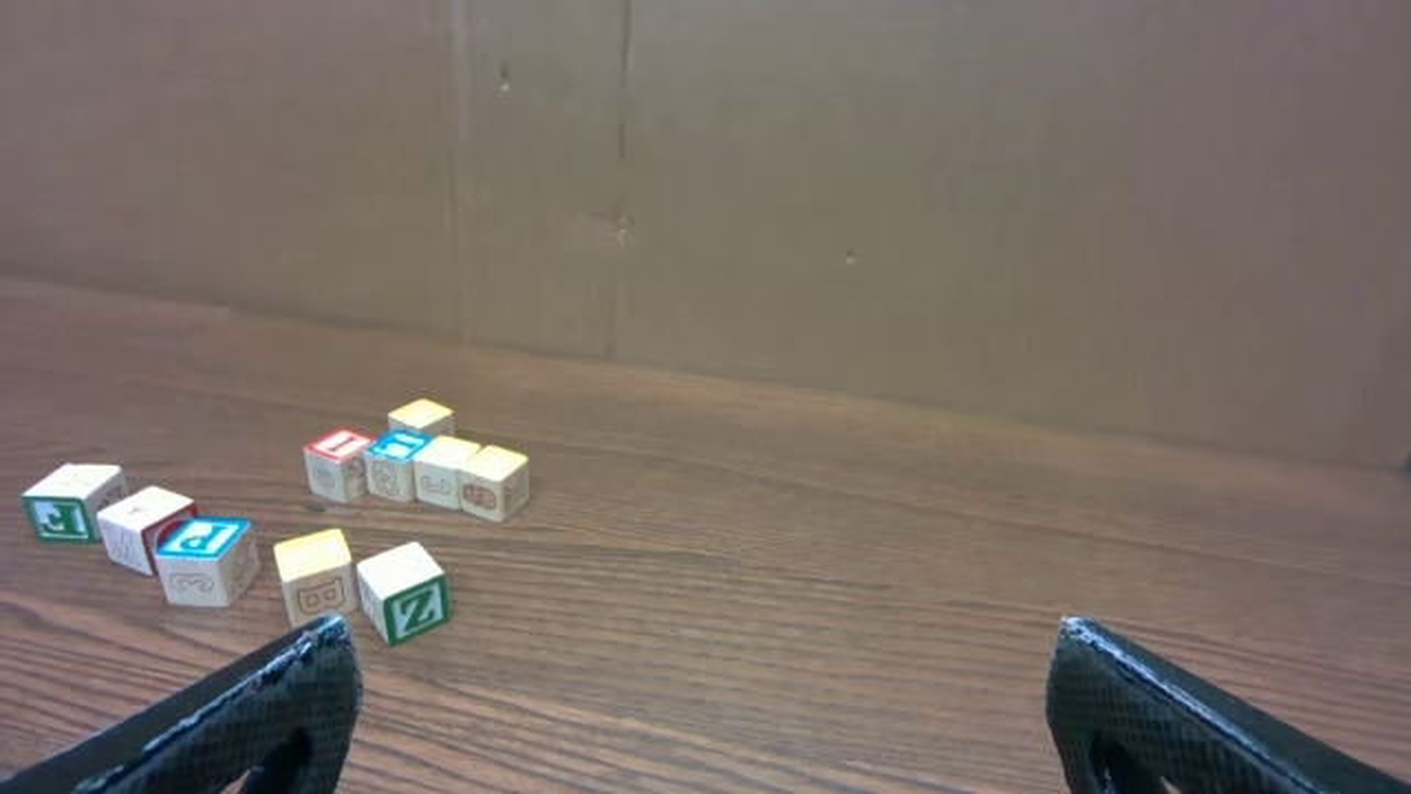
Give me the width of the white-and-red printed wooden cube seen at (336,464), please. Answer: around 3.4 centimetres
